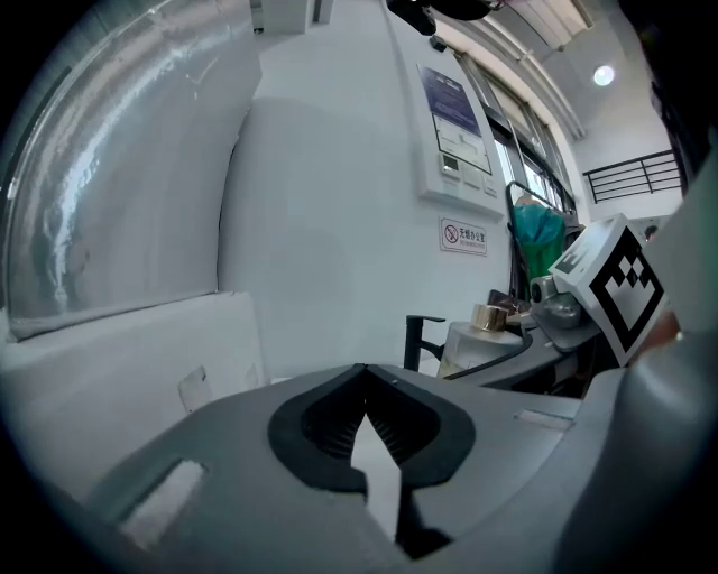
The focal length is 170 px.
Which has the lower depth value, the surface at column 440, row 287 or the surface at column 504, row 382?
the surface at column 504, row 382

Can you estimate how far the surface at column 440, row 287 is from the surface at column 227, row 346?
568mm

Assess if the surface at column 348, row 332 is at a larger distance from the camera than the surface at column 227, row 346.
yes

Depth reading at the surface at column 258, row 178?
360mm

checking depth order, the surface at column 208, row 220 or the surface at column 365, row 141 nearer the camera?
the surface at column 208, row 220

